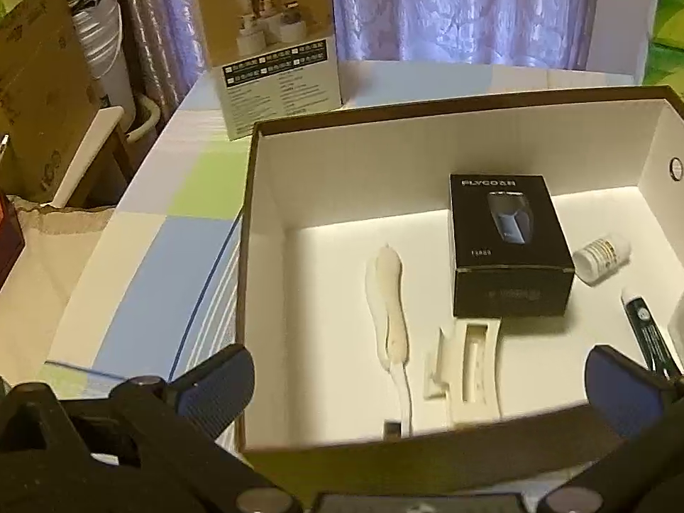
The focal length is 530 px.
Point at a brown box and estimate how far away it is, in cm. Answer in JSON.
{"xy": [35, 94], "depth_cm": 90.0}
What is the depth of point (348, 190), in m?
0.432
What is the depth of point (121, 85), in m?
1.339
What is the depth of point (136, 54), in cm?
142.3
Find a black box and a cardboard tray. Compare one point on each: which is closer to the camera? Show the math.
Black box: pixel (513, 266), depth ≈ 33.5 cm
Cardboard tray: pixel (339, 186), depth ≈ 42.7 cm
Compare the depths: 33.5 < 42.7
Closer: black box
